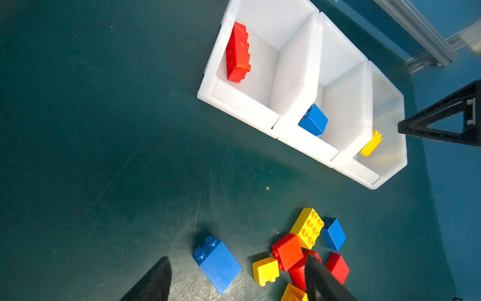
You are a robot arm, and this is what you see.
Before approaching the lone blue lego at [217, 262], how far must I move horizontally and vertically to be lined up?
1) left: 2 cm / down: 8 cm
2) right: 2 cm / up: 8 cm
3) right: 2 cm / down: 8 cm
4) left: 2 cm / up: 8 cm
1
How far ahead along the tool axis is the lone blue lego at [217, 262] from the TCP?
1) 15 cm
2) 8 cm
3) 4 cm
3
